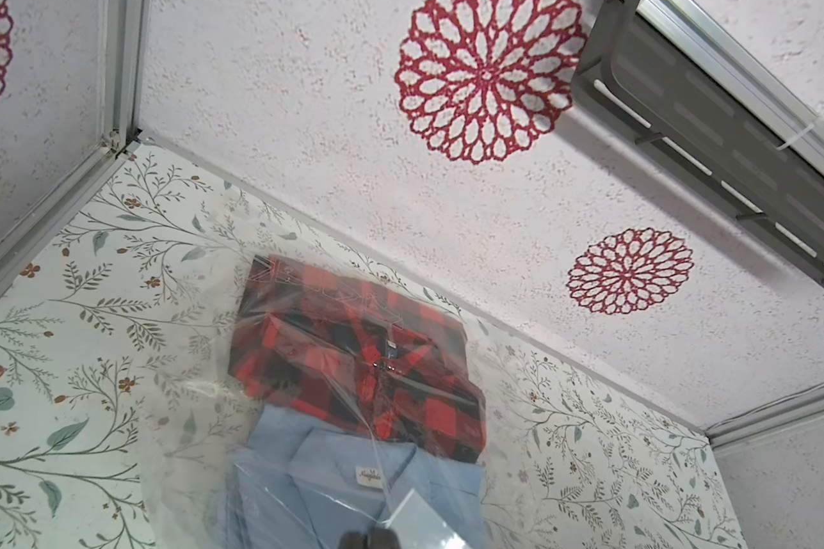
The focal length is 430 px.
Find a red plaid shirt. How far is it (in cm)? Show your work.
Position in the image: (346, 352)
Opposite edges: (236, 322), (478, 389)
Size in the image = √((478 − 236)² + (389 − 322)²) = 251 px
Actual size ≈ 31.3 cm
Depth = focal length × actual size ÷ size in the image = 430 × 31.3 ÷ 251 = 53.6 cm
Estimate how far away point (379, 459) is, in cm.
45.0
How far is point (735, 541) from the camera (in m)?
0.673
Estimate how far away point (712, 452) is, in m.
0.770
